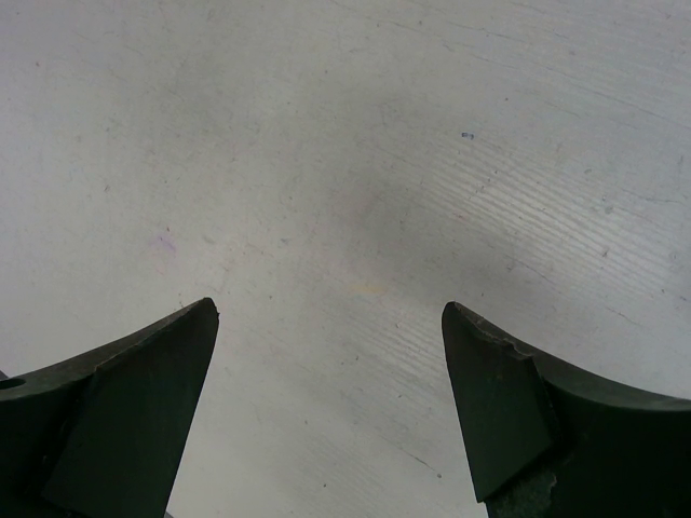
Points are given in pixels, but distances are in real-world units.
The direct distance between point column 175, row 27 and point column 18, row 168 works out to 19 cm.
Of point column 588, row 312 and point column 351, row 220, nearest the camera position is point column 588, row 312.
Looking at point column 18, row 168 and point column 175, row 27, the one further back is point column 18, row 168.
